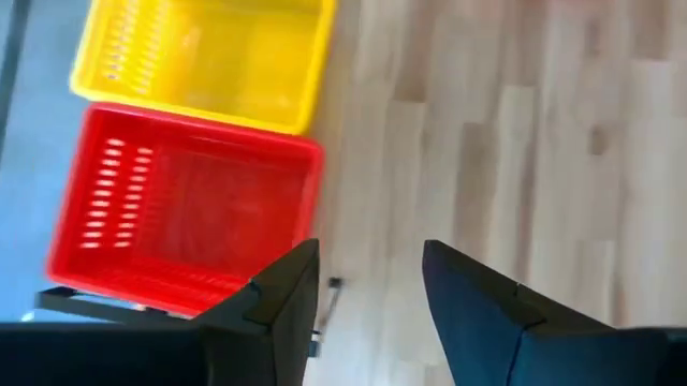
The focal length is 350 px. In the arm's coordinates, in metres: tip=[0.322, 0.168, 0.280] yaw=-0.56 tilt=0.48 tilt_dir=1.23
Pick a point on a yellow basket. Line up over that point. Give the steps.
Yellow basket: pixel (210, 59)
Going straight down, the gripper lands at: (384, 242)
Error right in the picture: about -0.194 m
Error up in the picture: about 0.209 m
Picture right, in the arm's axes = (cos(yaw), sin(yaw)) = (cos(-0.56), sin(-0.56)) = (0.847, -0.531)
Picture up, in the arm's axes = (-sin(yaw), cos(yaw)) = (0.531, 0.847)
Move = error right * picture right + error up * picture up = -0.194 * (0.847, -0.531) + 0.209 * (0.531, 0.847) = (-0.053, 0.280) m
Target = tip + move = (0.322, 0.168) + (-0.053, 0.280) = (0.269, 0.448) m
Length of the move = sqrt((-0.053)^2 + 0.280^2) = 0.285 m
Lined up to begin with (within 0.02 m)? 0.285 >= 0.02, so no
